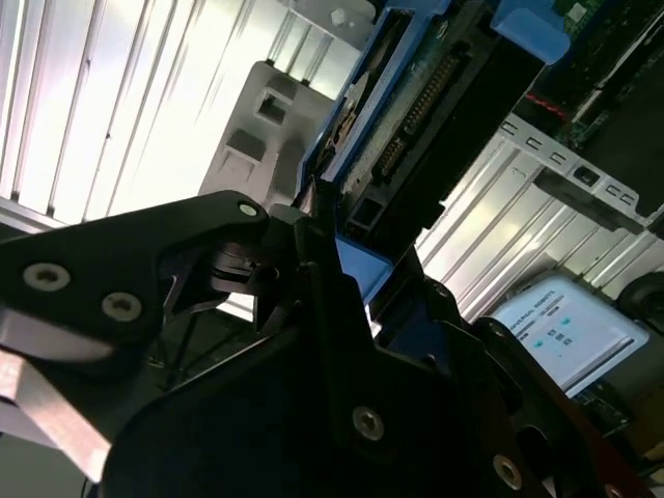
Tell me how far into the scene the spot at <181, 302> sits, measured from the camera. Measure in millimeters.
99
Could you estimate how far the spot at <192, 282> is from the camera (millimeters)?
101
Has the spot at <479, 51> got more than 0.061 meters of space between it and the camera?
yes
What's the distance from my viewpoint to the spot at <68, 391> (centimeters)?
6.1
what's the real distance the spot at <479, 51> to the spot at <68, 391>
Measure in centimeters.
11.5
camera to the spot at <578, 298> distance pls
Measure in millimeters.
531
